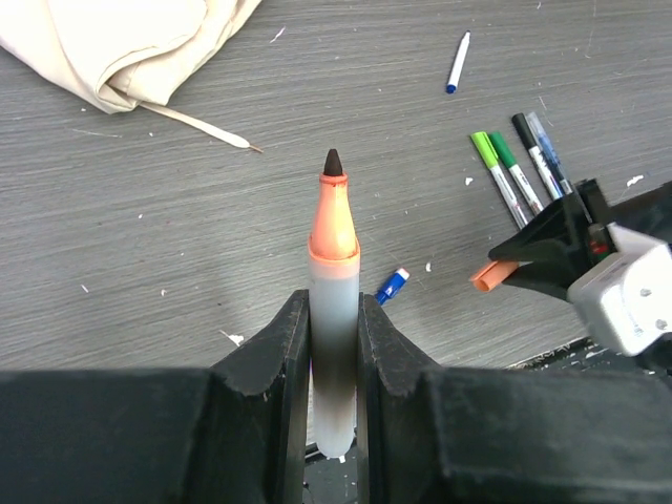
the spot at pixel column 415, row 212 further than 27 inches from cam No
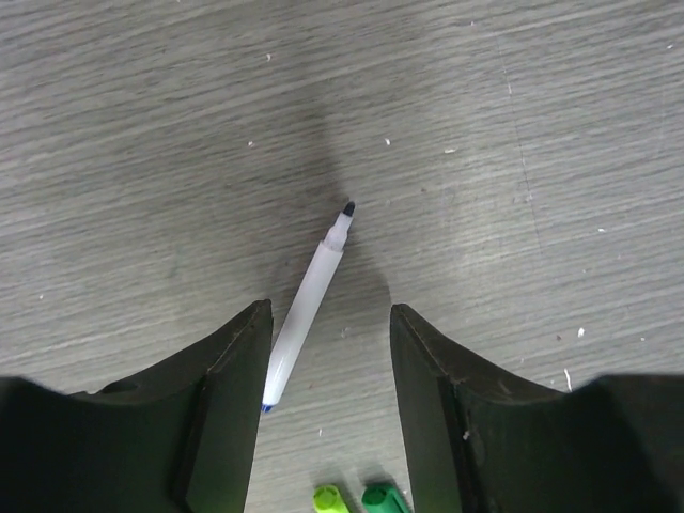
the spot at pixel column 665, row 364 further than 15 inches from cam No
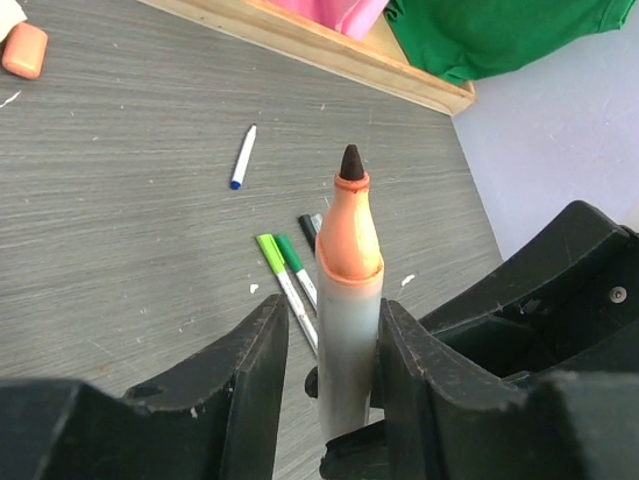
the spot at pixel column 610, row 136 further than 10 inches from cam Yes
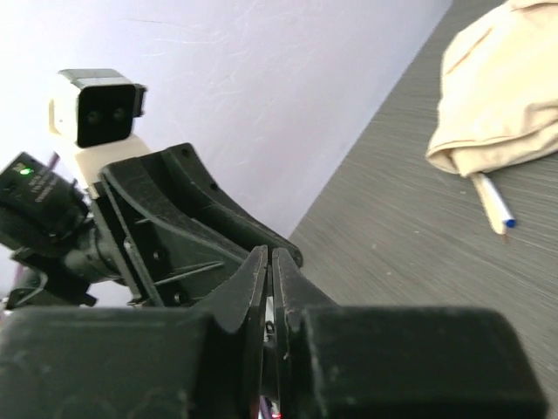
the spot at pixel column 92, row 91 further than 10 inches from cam No
